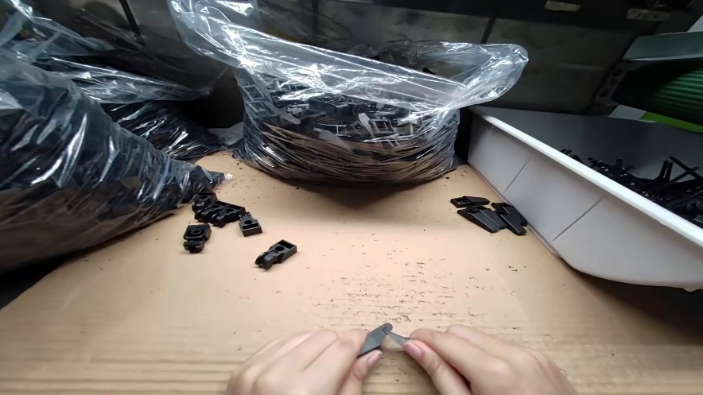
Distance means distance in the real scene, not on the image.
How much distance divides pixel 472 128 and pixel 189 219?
0.493m

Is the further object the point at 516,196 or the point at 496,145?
the point at 496,145

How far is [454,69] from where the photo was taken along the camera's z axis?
34.2 centimetres

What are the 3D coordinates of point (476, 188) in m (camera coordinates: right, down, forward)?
(0.200, -0.018, 0.403)

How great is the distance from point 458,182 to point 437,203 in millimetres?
97

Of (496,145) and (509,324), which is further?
(496,145)

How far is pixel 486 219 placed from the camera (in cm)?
31.2

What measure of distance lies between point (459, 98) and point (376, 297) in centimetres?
23.5

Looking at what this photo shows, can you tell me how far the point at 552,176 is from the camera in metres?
0.285

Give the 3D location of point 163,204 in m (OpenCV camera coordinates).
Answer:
(-0.198, 0.011, 0.272)

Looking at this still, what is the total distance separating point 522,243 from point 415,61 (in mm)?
333

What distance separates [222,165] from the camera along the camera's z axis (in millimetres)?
415

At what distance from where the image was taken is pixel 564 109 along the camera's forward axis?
0.515m

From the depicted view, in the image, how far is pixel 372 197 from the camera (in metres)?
0.358

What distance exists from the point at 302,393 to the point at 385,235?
7.75 inches

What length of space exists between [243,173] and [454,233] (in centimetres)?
32.1

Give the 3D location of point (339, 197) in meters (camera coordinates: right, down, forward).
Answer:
(-0.016, 0.001, 0.351)

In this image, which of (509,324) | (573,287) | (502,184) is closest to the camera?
(509,324)

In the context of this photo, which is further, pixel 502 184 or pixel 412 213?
pixel 502 184

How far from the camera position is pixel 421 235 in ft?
0.937

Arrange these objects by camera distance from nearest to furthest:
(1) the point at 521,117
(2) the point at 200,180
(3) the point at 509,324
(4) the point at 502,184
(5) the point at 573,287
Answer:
(3) the point at 509,324, (5) the point at 573,287, (2) the point at 200,180, (4) the point at 502,184, (1) the point at 521,117

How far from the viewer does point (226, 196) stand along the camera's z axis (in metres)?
0.334

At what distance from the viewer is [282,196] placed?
343mm
